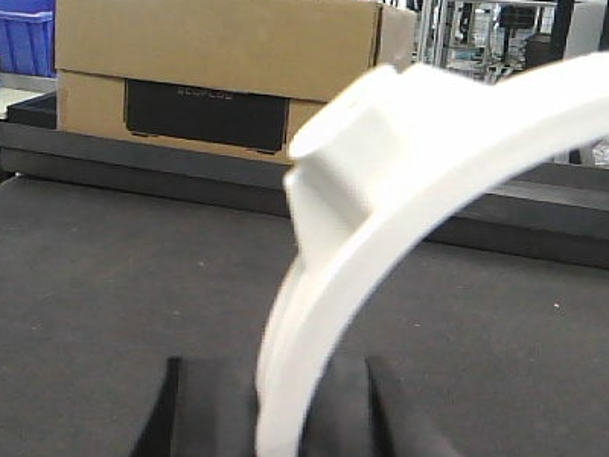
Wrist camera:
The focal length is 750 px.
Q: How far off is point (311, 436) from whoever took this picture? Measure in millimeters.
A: Close to 95 mm.
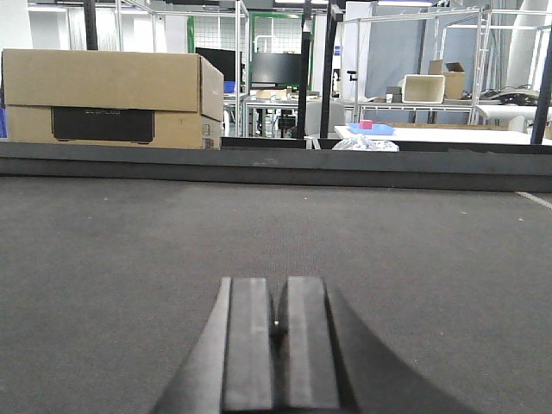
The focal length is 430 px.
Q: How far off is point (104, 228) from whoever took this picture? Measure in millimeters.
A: Close to 691 mm.
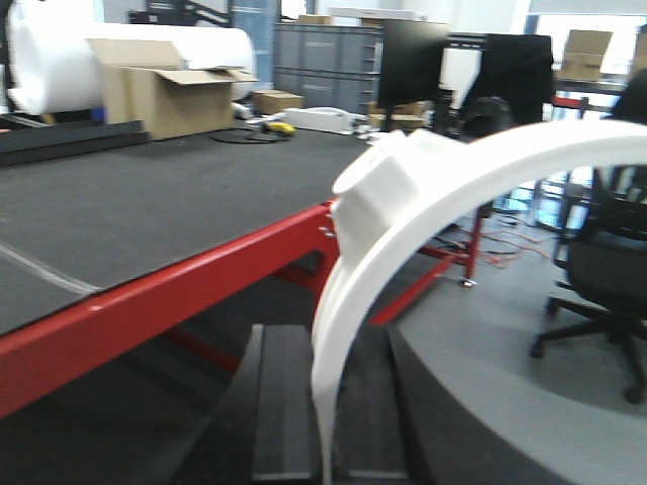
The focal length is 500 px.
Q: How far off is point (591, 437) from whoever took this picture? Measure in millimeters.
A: Close to 2119 mm.
